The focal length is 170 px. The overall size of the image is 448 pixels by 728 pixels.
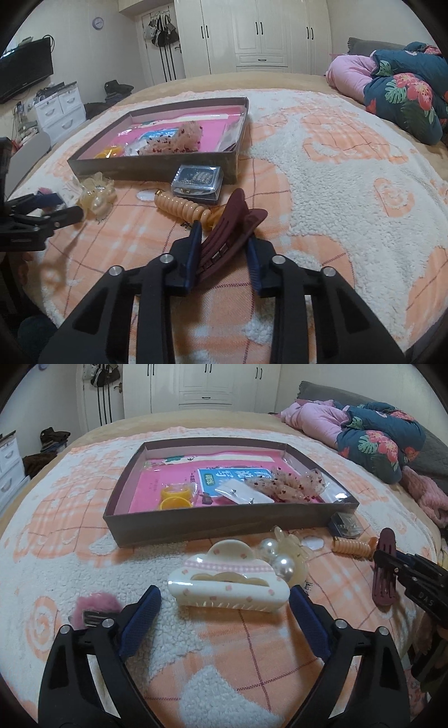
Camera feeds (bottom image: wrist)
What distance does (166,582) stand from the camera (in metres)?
0.123

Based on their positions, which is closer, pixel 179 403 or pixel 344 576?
pixel 344 576

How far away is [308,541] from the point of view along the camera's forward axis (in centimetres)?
17.3

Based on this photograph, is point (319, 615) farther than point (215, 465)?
No

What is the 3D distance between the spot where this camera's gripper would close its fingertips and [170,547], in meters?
0.060

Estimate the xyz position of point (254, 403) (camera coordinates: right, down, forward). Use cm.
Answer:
(48.6, -220.3, 206.2)

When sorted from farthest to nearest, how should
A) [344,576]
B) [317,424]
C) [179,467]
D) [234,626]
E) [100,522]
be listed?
1. [317,424]
2. [179,467]
3. [100,522]
4. [344,576]
5. [234,626]

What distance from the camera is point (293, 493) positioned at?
17.7cm

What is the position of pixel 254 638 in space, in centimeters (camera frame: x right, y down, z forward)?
(2.0, 6.3, 9.9)

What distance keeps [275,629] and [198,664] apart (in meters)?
0.057

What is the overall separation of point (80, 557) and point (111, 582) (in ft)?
0.182

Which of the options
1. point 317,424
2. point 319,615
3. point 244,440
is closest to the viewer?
point 319,615

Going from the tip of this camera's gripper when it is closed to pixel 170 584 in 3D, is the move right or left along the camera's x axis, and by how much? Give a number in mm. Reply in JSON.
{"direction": "left", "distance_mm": 30}

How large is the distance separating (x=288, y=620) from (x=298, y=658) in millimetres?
31

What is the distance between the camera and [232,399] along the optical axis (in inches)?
76.51

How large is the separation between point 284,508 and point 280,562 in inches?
2.46

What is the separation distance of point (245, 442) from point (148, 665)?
370 millimetres

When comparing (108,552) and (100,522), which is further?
(100,522)

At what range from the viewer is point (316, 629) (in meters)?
0.069

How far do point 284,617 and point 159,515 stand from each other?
12.3cm

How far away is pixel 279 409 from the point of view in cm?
209.9

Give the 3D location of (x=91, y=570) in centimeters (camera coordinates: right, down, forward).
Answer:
(-12.0, 2.6, 12.2)

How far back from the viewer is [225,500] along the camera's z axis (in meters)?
0.206

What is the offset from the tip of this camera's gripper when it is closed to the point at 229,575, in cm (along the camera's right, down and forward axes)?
(0.4, -1.4, -2.6)

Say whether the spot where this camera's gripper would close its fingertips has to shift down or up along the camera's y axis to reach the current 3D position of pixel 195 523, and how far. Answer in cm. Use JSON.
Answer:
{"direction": "up", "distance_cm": 5.1}

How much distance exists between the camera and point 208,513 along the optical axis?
14.0cm

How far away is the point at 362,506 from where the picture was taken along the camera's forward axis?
24.5 centimetres
